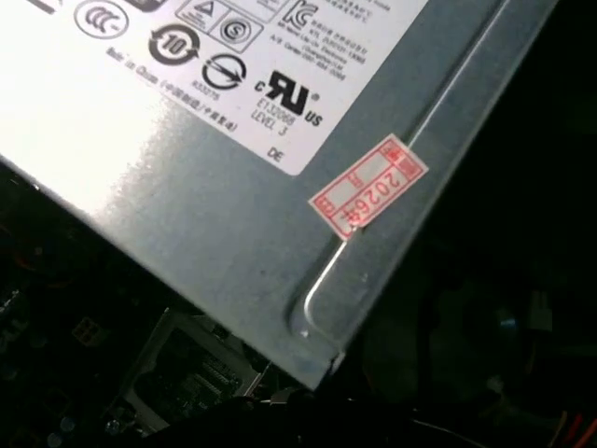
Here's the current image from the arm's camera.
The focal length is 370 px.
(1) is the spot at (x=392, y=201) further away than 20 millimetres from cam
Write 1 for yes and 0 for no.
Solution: 1
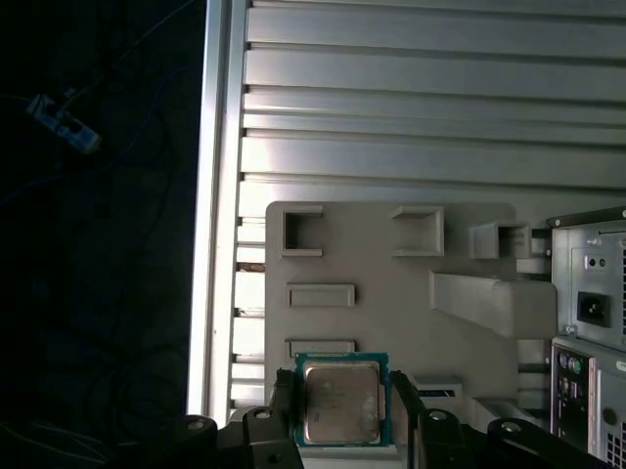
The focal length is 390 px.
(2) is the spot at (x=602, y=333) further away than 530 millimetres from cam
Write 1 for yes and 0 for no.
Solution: 0
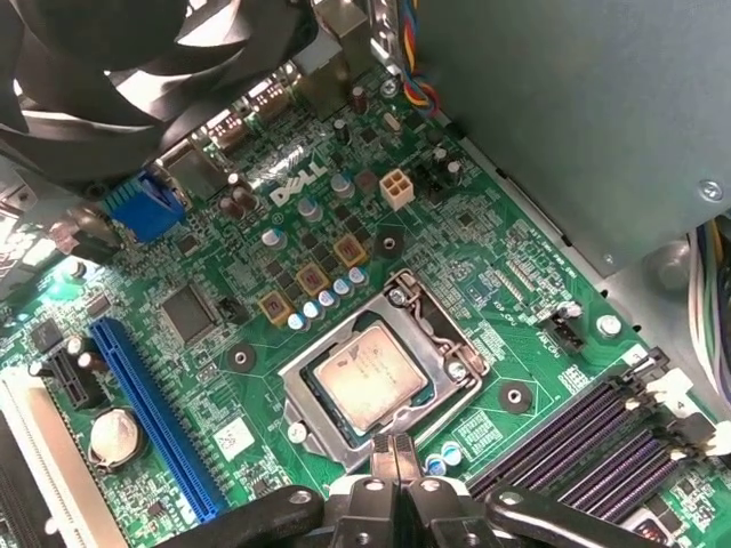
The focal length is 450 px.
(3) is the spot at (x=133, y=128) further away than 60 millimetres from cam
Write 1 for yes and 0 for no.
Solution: 1
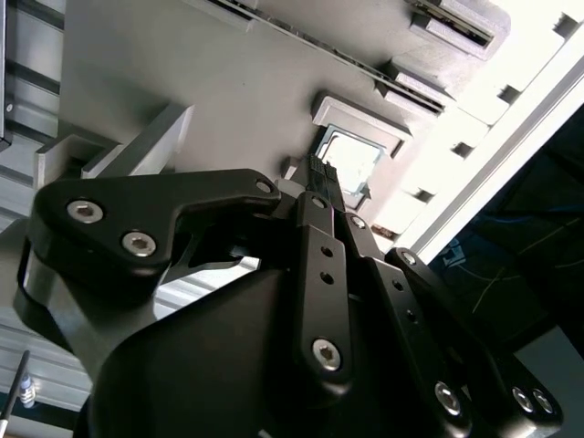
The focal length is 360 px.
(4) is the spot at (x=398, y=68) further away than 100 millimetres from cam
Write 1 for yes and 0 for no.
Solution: 1
